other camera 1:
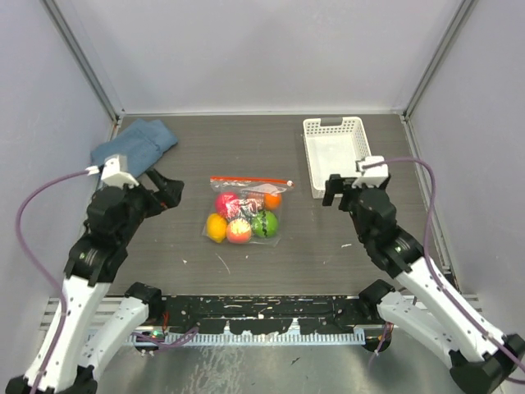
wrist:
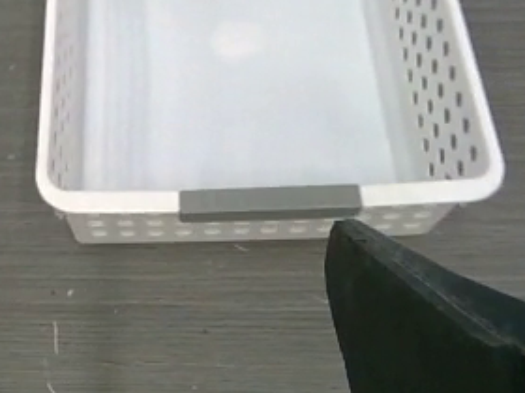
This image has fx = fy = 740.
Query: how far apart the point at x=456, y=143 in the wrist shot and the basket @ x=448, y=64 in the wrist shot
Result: 3.9 cm.
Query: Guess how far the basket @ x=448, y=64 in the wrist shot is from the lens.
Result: 38.6 cm.
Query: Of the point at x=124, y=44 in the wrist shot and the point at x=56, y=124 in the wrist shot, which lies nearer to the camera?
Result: The point at x=56, y=124 in the wrist shot.
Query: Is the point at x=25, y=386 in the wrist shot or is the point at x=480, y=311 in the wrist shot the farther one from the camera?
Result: The point at x=25, y=386 in the wrist shot.
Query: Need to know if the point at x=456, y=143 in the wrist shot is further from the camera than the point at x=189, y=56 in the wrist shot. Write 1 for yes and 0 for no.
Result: 0
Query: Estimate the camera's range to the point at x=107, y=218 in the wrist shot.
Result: 35.6 cm.
